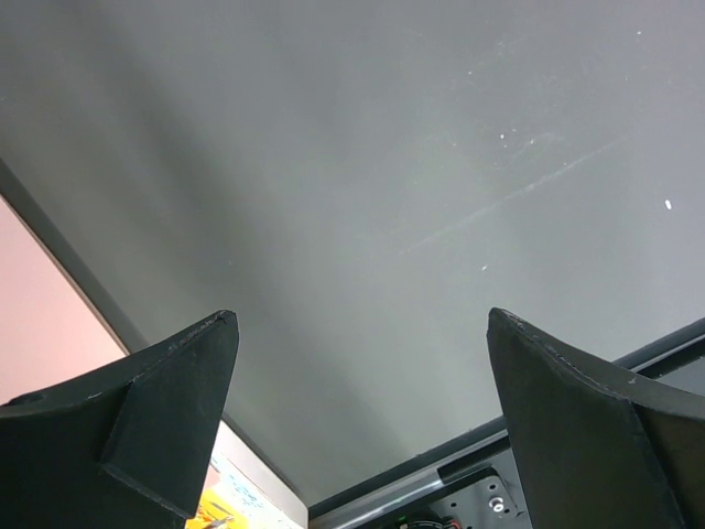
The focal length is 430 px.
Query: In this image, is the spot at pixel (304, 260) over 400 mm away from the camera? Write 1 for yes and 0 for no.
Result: 0
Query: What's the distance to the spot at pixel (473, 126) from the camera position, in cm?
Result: 27.3 cm.
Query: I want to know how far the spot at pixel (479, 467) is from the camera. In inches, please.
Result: 15.7 in.
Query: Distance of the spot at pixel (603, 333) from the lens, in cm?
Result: 35.3 cm.
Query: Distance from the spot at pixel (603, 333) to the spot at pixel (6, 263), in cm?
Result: 42.2 cm.
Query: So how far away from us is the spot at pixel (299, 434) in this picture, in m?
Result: 0.358 m.
